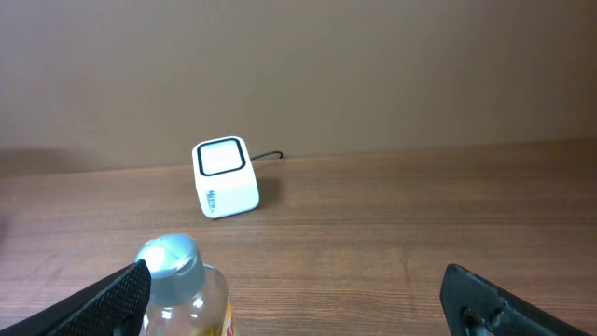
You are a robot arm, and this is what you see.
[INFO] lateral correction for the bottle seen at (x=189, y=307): left
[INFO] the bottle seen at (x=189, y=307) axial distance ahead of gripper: 3.9 centimetres
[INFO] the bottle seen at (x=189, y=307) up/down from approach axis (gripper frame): 5.9 centimetres down
